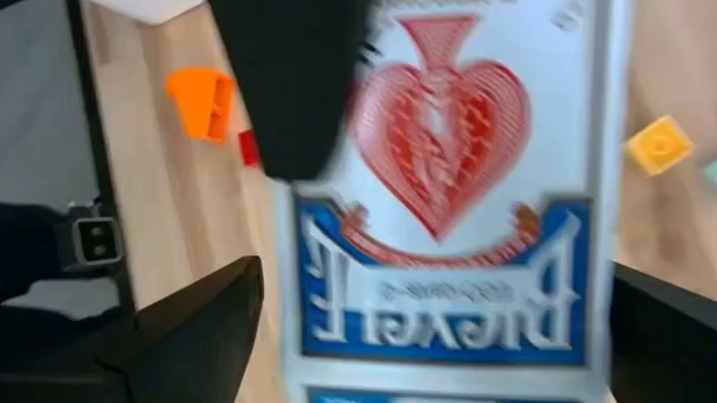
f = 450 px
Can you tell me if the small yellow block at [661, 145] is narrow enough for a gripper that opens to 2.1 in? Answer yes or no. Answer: yes
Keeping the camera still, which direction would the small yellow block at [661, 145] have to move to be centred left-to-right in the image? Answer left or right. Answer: left
